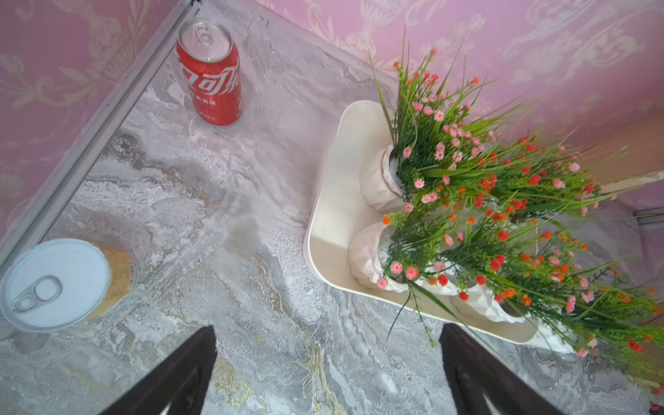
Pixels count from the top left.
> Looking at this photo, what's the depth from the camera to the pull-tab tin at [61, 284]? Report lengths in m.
about 0.208 metres
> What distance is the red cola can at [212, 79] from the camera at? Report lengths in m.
about 0.259 metres
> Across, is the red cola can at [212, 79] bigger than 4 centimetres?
yes
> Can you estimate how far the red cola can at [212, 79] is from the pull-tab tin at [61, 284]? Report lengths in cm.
about 23.1 centimetres
